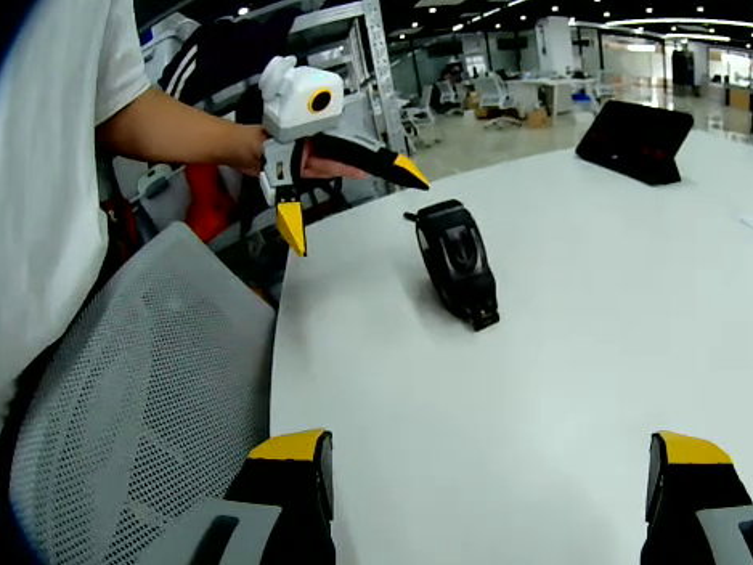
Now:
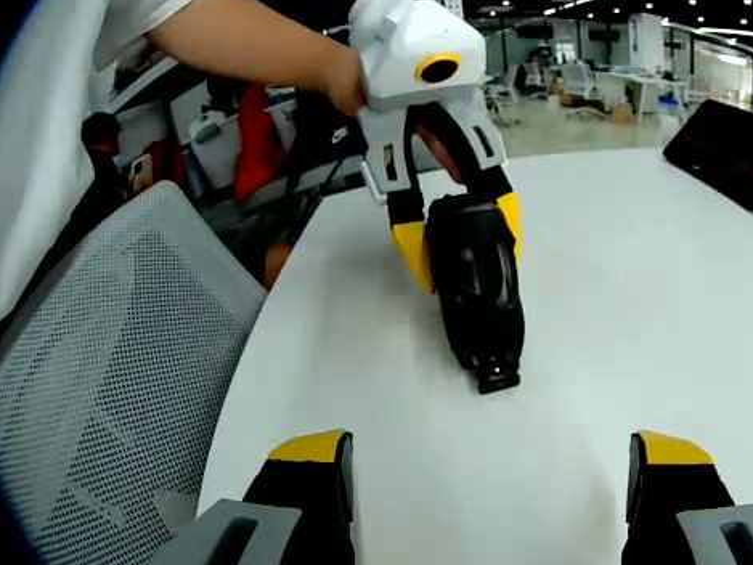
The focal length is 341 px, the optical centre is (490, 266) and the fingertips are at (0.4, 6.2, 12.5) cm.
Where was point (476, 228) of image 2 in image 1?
[453, 220]
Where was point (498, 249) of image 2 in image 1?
[471, 232]
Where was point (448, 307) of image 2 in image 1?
[440, 280]
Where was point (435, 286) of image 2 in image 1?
[430, 267]
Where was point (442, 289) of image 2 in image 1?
[433, 270]
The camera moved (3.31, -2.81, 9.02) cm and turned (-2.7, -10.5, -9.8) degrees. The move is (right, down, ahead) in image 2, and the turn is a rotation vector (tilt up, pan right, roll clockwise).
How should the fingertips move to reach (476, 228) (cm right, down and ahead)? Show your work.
Match in image 1: (453, 220)
Lens distortion: small
Corrected for the turn = (453, 220) rotated by (2.7, 10.5, 9.8) degrees = (525, 203)
Disparity in x = 525 - 476 = 49 px
Pixels from centre = 525 - 490 = 35 px
Depth = (focal length * move right - pixels from centre * move ahead) / disparity = (341 * 3.31 - 35 * 9.02) / 49 = (1128.71 - 315.7) / 49 = 813.01 / 49 = 16.6 cm
Right of the camera = (x - centre x) * depth / focal length = (476 - 490) * 16.6 / 341 = -0.7 cm
Down from the camera = (y - centre y) * depth / focal length = (228 - 266) * 16.6 / 341 = -1.8 cm
From the fingertips = (right, down, depth) - fingertips = (-0.7, -1.8, 16.6) - (0.4, 6.2, 12.5) = (-1.1, -8.0, 4.1) cm
If I closed now, would that point be between the fingertips? no
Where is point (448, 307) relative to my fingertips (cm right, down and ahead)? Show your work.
Match in image 1: (440, 280)
Lens distortion: small
Corrected for the turn = (440, 280) rotated by (2.7, 10.5, 9.8) degrees = (502, 261)
Disparity in x = 502 - 448 = 54 px
Pixels from centre = 502 - 490 = 12 px
Depth = (focal length * move right - pixels from centre * move ahead) / disparity = (341 * 3.31 - 12 * 9.02) / 54 = (1128.71 - 108.24) / 54 = 1020.47 / 54 = 18.9 cm
Right of the camera = (x - centre x) * depth / focal length = (448 - 490) * 18.9 / 341 = -2.3 cm
Down from the camera = (y - centre y) * depth / focal length = (307 - 266) * 18.9 / 341 = 2.3 cm
From the fingertips = (right, down, depth) - fingertips = (-2.3, 2.3, 18.9) - (0.4, 6.2, 12.5) = (-2.7, -3.9, 6.4) cm
If I closed now, would that point be between the fingertips? no
